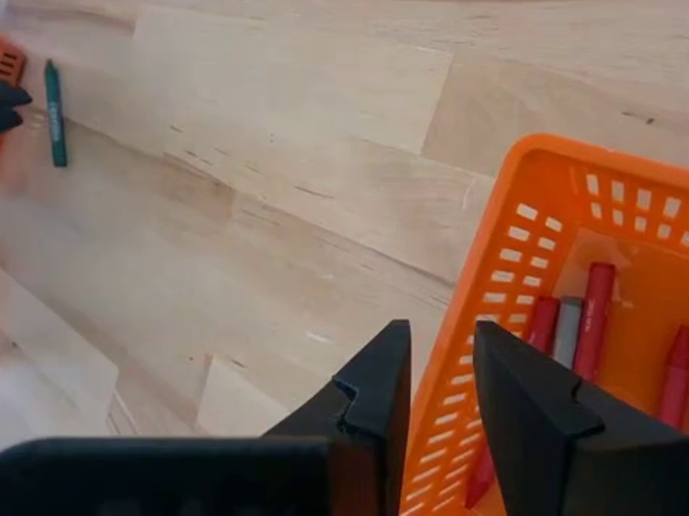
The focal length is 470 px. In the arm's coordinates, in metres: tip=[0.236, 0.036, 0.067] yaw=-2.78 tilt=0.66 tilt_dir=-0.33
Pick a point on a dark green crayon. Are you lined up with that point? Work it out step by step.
Dark green crayon: pixel (52, 83)
Going straight down, the gripper lands at: (535, 318)
Offset right in the image ≈ -0.370 m
Offset up in the image ≈ 0.166 m
Image right, in the arm's axes = (cos(yaw), sin(yaw)) = (cos(-2.78), sin(-2.78)) = (-0.935, -0.354)
Image up, in the arm's axes = (-sin(yaw), cos(yaw)) = (0.354, -0.935)
Move = offset right × image right + offset up × image up = -0.370 × (-0.935, -0.354) + 0.166 × (0.354, -0.935) = (0.405, -0.024) m
Target = tip + move = (0.236, 0.036) + (0.405, -0.024) = (0.641, 0.012) m
Distance to move = √(0.405² + (-0.024)²) = 0.406 m
Lined up (within 0.02 m)? 0.406 ≥ 0.02, so no
